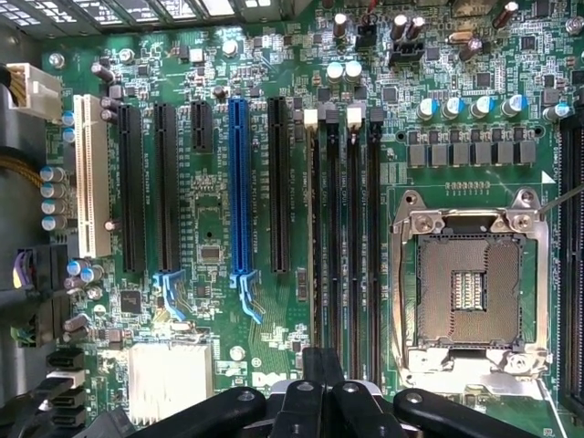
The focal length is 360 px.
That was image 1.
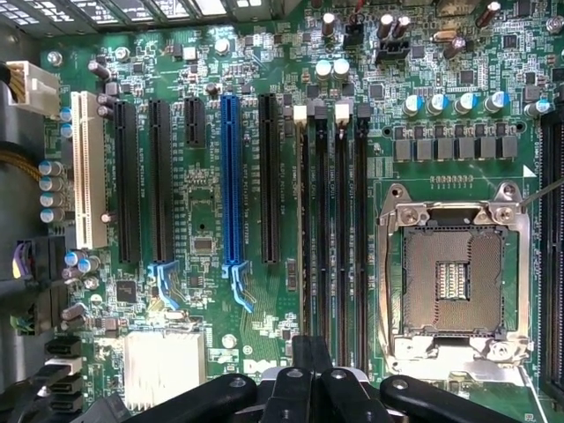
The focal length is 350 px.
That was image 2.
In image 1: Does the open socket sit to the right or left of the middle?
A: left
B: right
B
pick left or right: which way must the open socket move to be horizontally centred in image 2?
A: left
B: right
A
